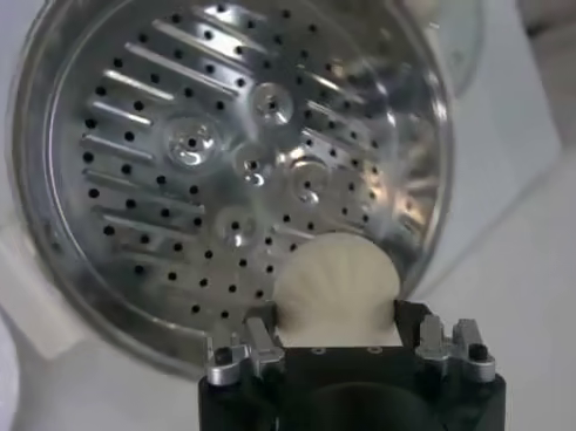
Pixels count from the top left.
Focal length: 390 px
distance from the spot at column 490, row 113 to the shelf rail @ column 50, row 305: no shelf rail in this image
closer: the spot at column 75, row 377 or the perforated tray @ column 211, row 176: the perforated tray @ column 211, row 176
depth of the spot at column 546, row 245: 51.8 cm
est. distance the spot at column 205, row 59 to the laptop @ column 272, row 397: not found
